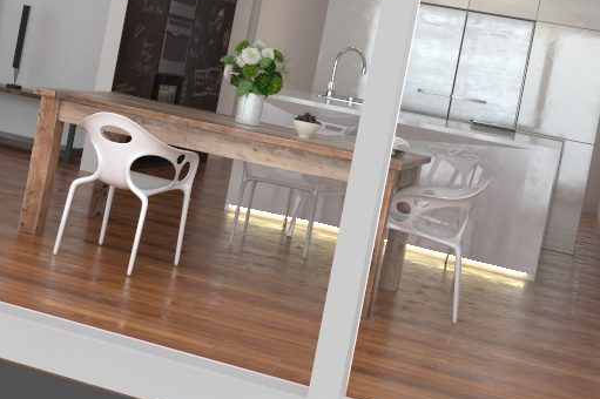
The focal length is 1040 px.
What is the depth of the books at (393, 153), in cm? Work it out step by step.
Edge pixels: (352, 154), (408, 154)
Physical size ≈ 27.5 cm
Size in pixels = 408 - 352 = 56 px
Depth = focal length × physical size / size in pixels = 1040 × 27.5 / 56 = 510.7 cm
